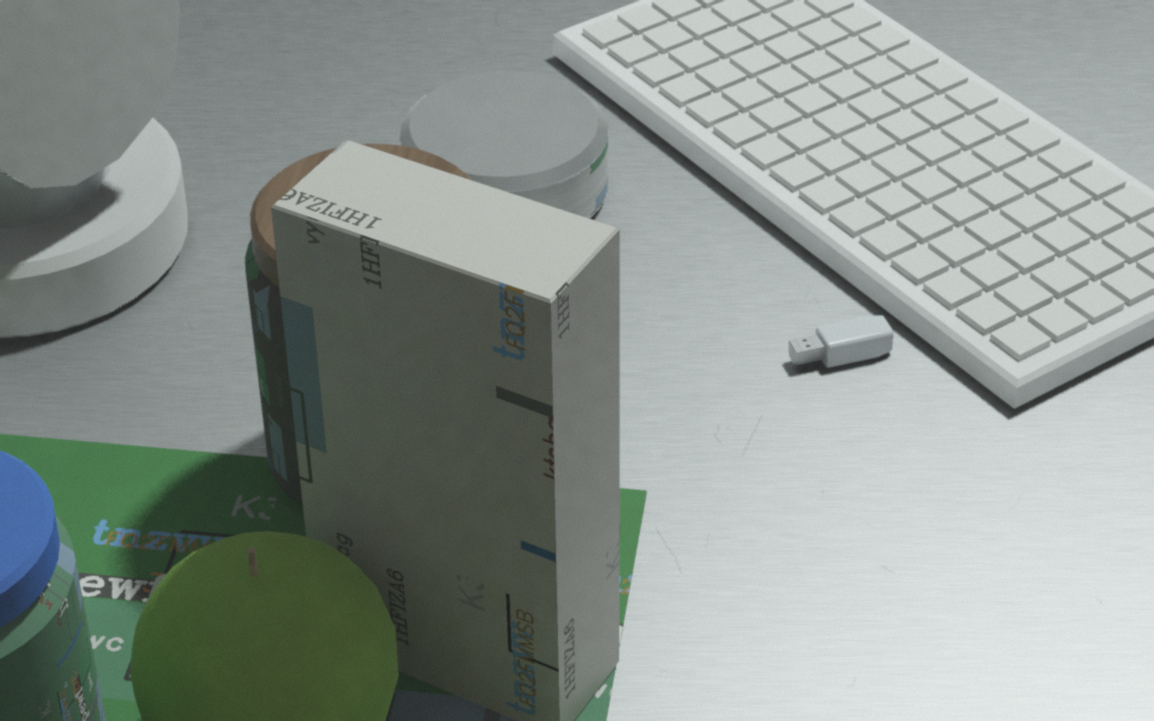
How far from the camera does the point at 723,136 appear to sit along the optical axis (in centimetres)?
105.2

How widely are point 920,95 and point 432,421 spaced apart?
0.393m

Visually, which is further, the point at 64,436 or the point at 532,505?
the point at 64,436

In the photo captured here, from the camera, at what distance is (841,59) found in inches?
43.08

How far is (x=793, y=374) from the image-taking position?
0.956 m

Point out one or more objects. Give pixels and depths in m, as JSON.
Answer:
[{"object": "keyboard", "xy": [895, 175], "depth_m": 1.026}, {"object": "plug", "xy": [844, 342], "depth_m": 0.952}]

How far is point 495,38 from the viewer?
114.2 cm

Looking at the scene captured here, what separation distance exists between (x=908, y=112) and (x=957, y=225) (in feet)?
0.257

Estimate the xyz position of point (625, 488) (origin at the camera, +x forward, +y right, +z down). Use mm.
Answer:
(907, 17, 46)

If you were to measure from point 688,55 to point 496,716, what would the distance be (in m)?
0.380

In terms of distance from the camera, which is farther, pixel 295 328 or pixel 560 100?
pixel 560 100

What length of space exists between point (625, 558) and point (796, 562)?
60 millimetres

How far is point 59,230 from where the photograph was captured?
0.973 metres

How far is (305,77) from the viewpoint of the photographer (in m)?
1.118

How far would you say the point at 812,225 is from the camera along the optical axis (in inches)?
39.61

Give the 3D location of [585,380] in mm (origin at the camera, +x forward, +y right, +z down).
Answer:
(737, 2, 6)

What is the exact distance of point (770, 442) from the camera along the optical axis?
3.036 feet

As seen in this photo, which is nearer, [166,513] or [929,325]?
[166,513]
